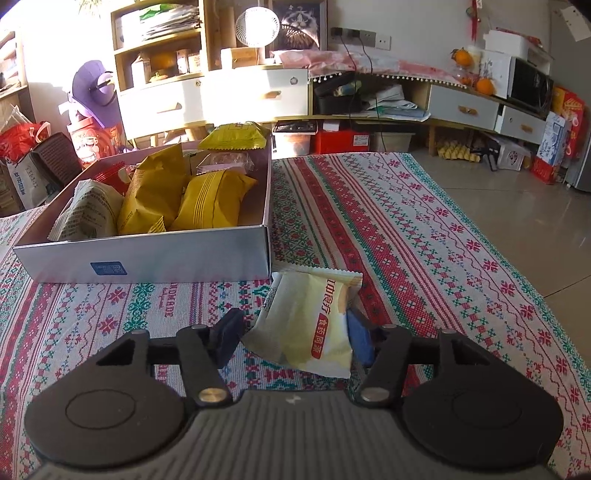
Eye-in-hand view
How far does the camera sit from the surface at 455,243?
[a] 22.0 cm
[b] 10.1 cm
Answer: [a]
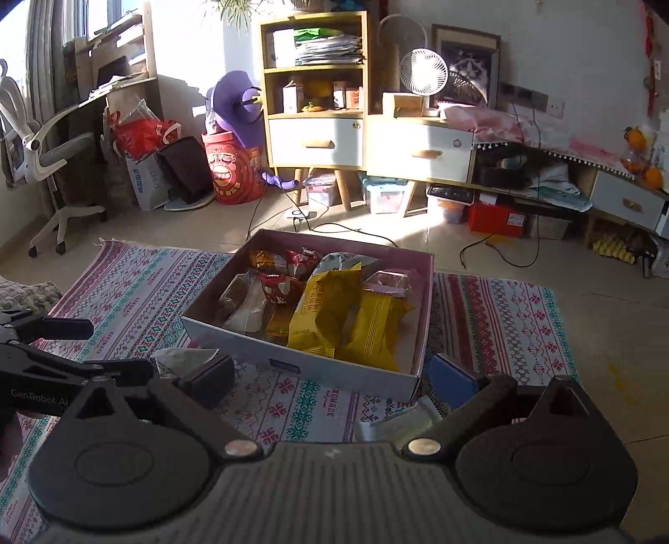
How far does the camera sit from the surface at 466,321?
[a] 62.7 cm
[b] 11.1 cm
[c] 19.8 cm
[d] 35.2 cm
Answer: [d]
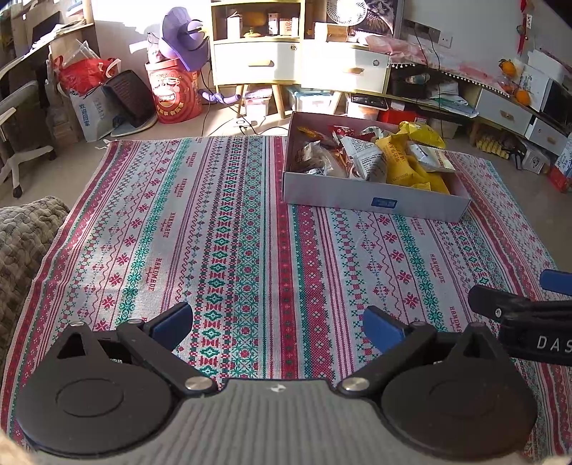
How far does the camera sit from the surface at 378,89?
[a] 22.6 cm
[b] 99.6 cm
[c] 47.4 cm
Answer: [b]
